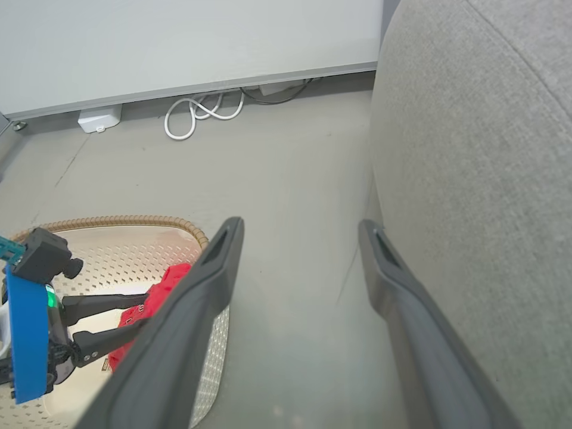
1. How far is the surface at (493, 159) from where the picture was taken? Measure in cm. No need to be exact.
Close to 13 cm.
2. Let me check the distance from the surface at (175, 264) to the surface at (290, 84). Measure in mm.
About 515 mm.
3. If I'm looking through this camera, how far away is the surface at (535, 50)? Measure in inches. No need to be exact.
Approximately 5 in.
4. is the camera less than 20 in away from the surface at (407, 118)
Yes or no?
Yes
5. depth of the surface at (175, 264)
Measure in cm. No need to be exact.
Somewhere near 41 cm.
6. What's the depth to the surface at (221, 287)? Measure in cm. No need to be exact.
About 8 cm from the camera.
